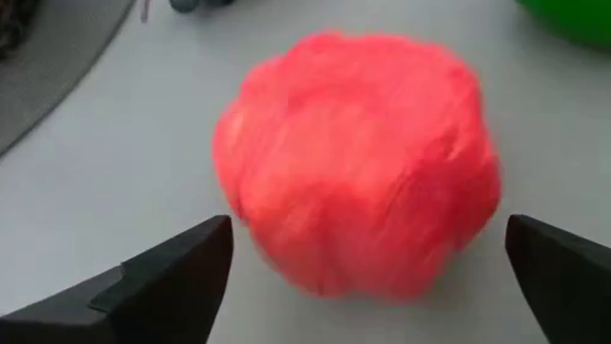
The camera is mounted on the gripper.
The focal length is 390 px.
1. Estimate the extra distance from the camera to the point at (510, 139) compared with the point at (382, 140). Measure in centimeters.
5.5 centimetres
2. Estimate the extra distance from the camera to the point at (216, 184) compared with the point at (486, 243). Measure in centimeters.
4.7 centimetres
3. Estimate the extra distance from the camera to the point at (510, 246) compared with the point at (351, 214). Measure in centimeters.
2.2 centimetres
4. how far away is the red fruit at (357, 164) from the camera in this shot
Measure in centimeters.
7.9 centimetres
